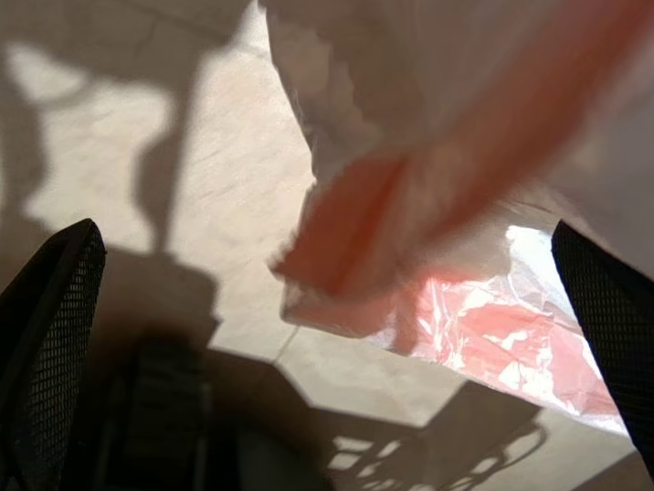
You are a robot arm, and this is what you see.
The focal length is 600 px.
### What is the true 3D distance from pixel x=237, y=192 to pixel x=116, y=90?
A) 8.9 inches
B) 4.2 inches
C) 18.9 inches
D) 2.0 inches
B

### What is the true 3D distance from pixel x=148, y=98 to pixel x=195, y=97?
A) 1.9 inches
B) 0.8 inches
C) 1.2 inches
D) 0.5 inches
C

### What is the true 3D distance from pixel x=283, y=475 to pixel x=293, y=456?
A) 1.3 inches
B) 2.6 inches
B

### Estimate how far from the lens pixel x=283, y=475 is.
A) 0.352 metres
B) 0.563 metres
B

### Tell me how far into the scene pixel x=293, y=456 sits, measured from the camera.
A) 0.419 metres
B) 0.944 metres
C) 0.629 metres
C

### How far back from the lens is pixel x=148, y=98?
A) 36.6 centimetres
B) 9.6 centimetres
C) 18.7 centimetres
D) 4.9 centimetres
A

